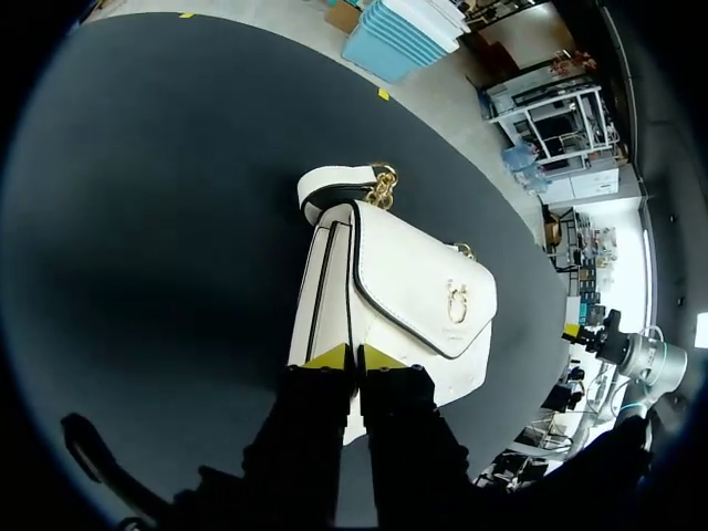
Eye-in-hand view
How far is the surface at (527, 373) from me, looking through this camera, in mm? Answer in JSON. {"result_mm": 470}
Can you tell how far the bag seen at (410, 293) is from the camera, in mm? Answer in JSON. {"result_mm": 136}
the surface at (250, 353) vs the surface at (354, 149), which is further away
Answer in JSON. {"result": "surface at (354, 149)"}
